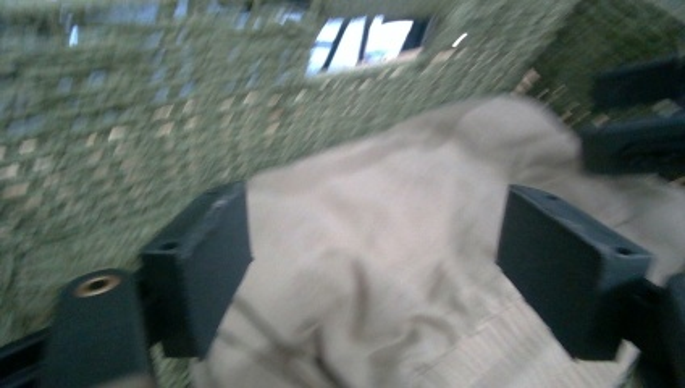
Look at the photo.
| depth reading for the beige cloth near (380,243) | 20.5 centimeters |
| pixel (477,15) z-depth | 20.7 centimeters |
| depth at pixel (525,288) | 8.7 centimeters |
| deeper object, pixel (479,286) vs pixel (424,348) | Pixel (479,286) |
